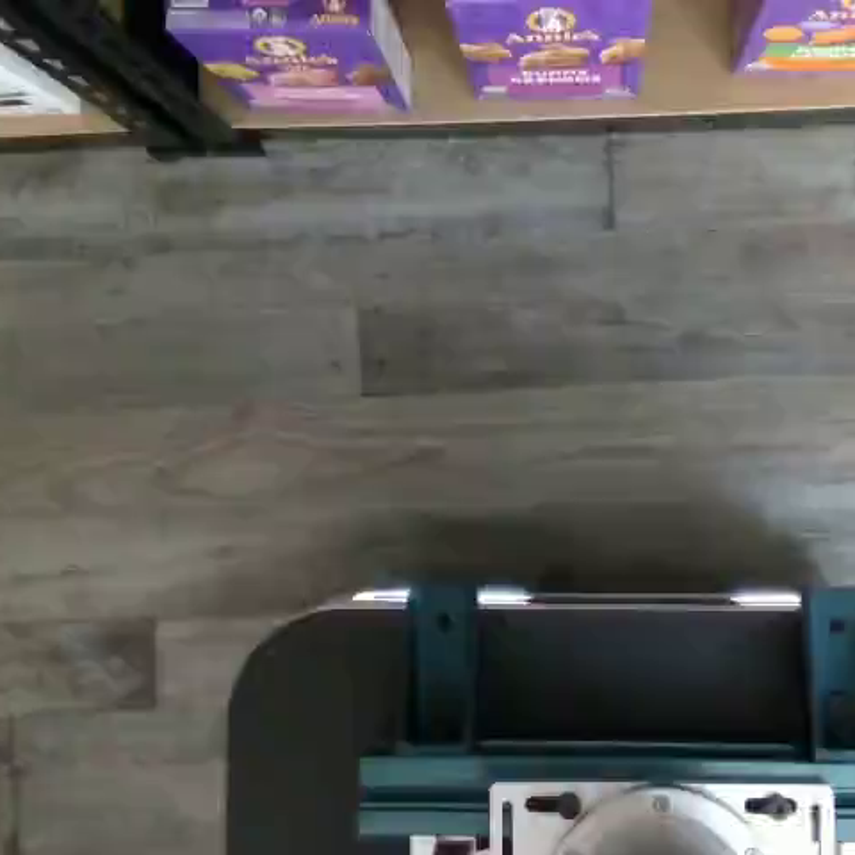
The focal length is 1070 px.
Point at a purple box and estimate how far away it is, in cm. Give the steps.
Position in the image: (289, 54)
Edge pixels: (196, 57), (408, 57)
Size in pixels = 408 - 196 = 212 px
Actual size ≈ 16.1 cm
Depth = focal length · actual size / size in pixels = 1070 · 16.1 / 212 = 81.3 cm
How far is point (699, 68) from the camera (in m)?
0.915
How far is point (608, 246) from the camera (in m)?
0.987
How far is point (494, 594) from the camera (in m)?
0.689
